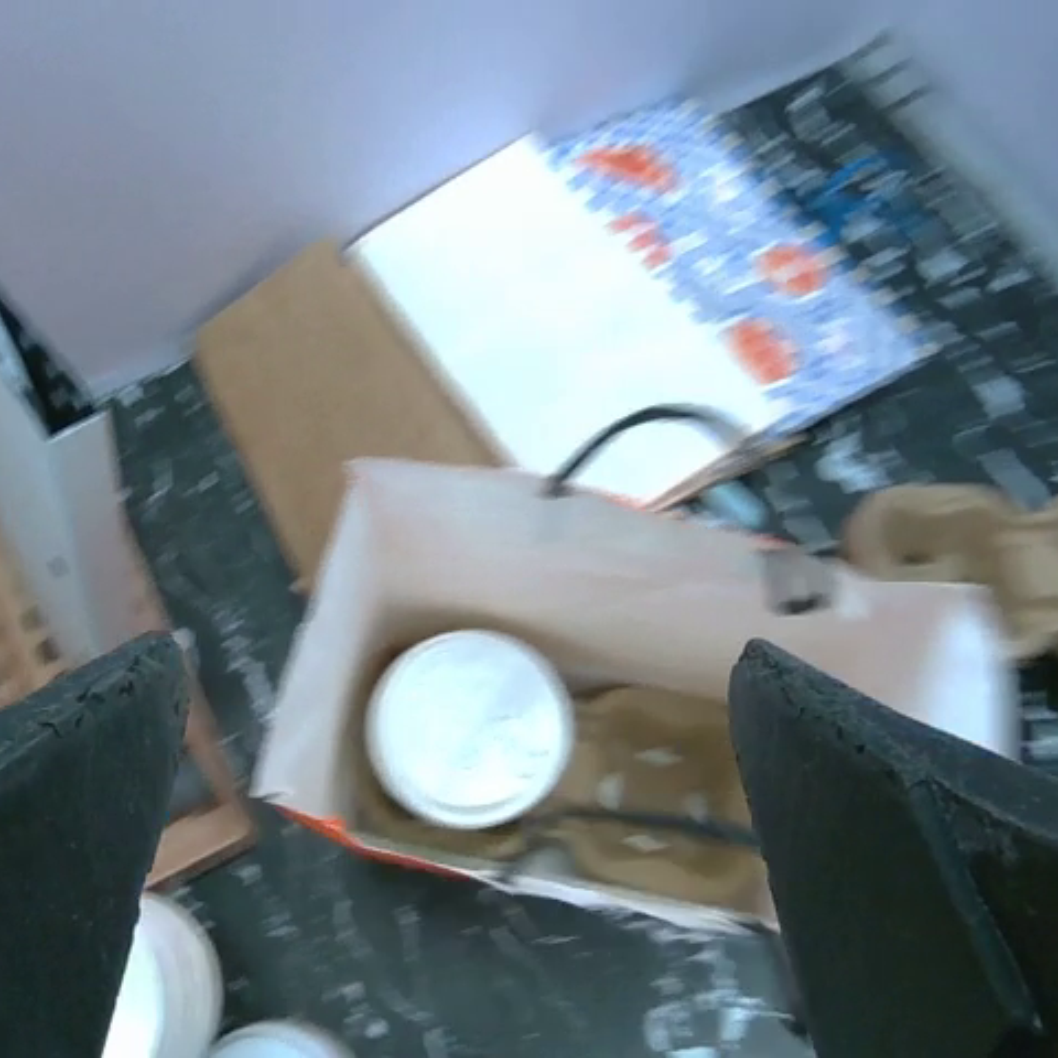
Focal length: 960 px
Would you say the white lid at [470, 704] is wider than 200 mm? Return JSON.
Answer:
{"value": false}
